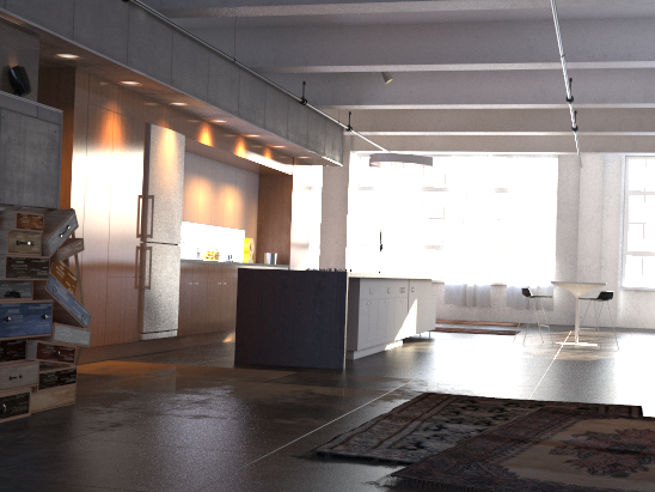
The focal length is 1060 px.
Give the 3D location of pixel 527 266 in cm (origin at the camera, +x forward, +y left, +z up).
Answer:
(2346, -443, -45)

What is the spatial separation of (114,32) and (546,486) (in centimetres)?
609

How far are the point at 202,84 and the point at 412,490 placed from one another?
7.41m

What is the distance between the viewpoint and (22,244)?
21.0 ft

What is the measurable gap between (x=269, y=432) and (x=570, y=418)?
7.07 ft

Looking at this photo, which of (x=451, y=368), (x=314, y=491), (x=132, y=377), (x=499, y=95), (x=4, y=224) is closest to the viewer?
(x=314, y=491)

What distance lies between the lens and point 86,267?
987 cm

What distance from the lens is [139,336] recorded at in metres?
11.1

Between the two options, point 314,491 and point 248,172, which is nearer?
point 314,491

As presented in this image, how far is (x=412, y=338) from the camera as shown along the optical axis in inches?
637

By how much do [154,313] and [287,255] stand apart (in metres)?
5.25

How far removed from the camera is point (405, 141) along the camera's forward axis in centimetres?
2151

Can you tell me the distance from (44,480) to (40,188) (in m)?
3.94

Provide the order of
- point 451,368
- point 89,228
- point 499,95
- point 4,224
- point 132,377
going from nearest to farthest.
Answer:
point 4,224
point 132,377
point 89,228
point 451,368
point 499,95

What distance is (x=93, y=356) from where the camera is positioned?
10183mm

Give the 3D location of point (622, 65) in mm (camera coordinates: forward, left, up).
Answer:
(12312, -3408, 2088)

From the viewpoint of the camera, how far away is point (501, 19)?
1241 centimetres

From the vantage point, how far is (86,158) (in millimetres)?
9818

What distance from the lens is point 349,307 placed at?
11.6 meters

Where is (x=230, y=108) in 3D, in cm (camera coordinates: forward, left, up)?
(1211, 112, 157)

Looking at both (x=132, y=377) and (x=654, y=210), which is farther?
(x=654, y=210)

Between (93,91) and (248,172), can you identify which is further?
(248,172)

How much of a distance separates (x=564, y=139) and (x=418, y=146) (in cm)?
287
